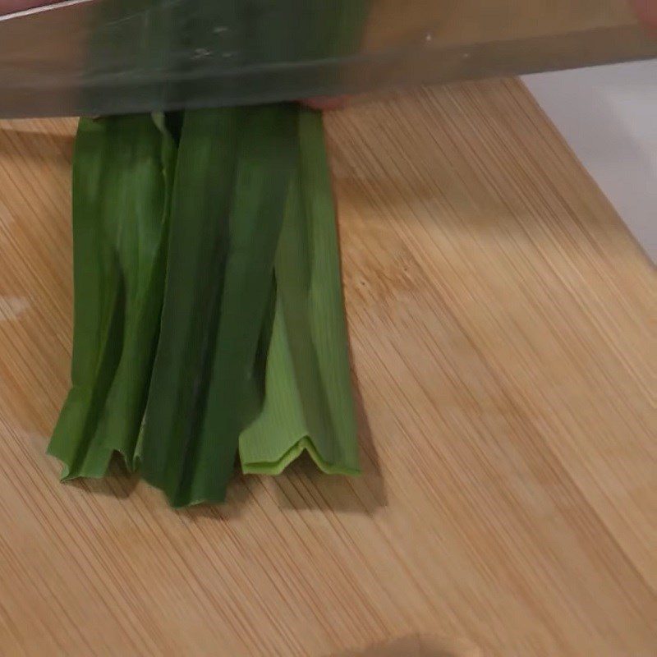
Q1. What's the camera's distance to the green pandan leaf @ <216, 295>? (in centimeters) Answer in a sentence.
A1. Its depth is about 34.9 centimeters.

